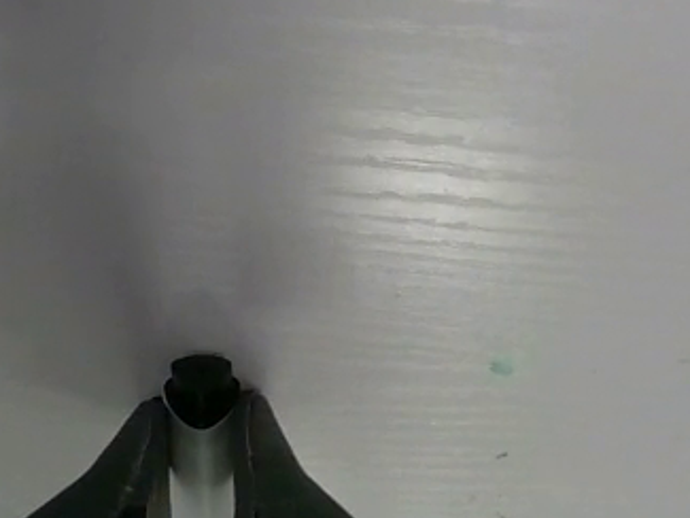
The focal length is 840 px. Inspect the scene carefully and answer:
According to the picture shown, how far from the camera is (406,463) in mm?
159

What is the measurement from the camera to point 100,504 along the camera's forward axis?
0.296 feet

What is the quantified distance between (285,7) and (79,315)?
59 millimetres

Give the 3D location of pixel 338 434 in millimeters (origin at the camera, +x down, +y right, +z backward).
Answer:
(32, -1, -152)

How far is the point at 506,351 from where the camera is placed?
14.6cm

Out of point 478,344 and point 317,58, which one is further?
point 478,344

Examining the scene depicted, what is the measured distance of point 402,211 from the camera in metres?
0.129

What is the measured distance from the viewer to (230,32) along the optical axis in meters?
0.111

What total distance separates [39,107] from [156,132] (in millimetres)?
16

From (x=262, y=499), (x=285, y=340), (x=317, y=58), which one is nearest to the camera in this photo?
(x=262, y=499)

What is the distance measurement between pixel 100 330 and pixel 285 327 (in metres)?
0.030

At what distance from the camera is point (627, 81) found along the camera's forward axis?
0.122m

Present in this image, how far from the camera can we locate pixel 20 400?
14.0 centimetres

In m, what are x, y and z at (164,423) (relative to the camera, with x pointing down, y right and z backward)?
(0.026, -0.028, -0.129)

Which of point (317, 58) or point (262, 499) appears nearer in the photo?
point (262, 499)

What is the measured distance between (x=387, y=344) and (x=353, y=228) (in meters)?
0.024

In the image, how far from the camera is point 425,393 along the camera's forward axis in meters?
0.149

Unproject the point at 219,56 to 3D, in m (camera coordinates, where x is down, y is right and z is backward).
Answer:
(-0.027, -0.017, -0.112)

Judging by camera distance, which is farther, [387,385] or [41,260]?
[387,385]

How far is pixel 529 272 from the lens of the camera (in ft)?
0.451

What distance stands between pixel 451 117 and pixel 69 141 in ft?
0.176

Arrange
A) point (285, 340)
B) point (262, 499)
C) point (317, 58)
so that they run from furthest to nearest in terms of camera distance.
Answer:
point (285, 340), point (317, 58), point (262, 499)

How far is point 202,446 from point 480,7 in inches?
3.15
